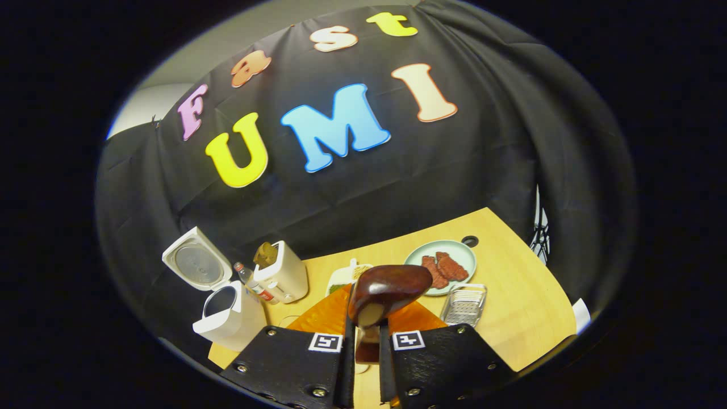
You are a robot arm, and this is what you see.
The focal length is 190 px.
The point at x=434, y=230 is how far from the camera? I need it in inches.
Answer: About 24.2 inches
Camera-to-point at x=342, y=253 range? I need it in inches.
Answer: About 27.7 inches
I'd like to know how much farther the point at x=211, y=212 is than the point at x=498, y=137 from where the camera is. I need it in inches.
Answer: About 5.5 inches
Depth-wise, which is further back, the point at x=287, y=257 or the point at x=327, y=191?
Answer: The point at x=327, y=191
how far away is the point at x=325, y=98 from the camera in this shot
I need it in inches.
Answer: About 21.2 inches
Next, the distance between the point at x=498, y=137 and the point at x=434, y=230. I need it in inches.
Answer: About 19.9 inches
